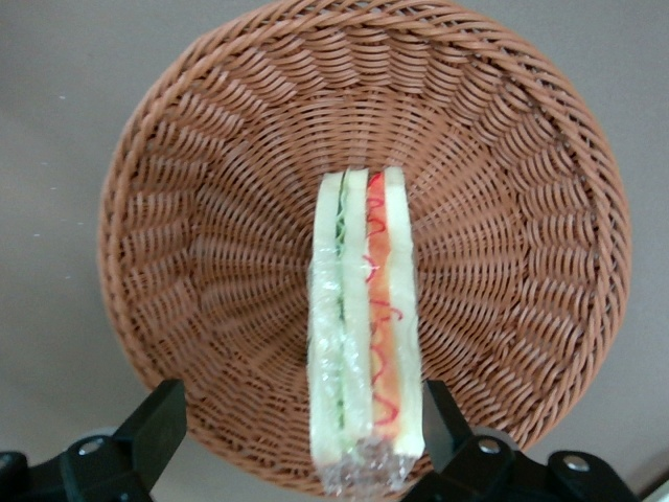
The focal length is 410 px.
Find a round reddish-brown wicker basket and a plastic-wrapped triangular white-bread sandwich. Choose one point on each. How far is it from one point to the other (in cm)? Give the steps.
Round reddish-brown wicker basket: pixel (189, 188), depth ≈ 25.8 cm
Plastic-wrapped triangular white-bread sandwich: pixel (365, 333), depth ≈ 18.5 cm
Difference across the image ≈ 13.2 cm
Depth difference = 25.8 - 18.5 = 7.3 cm
Distance = √(difference across the image² + depth difference²) = √(13.2² + 7.3²) = 15.1 cm
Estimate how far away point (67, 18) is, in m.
0.256
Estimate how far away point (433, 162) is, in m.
0.246
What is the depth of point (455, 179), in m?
0.247
